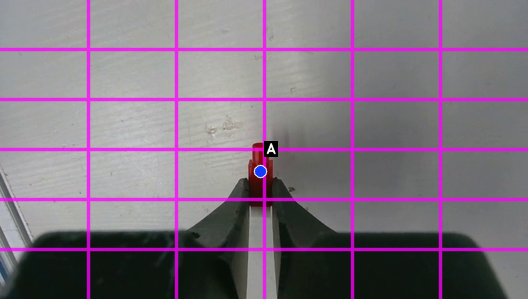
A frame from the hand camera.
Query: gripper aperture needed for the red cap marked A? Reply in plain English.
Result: Maybe 12 millimetres.
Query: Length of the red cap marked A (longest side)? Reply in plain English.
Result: Around 33 millimetres, longest side.
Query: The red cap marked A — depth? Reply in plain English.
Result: I'd say 140 millimetres.
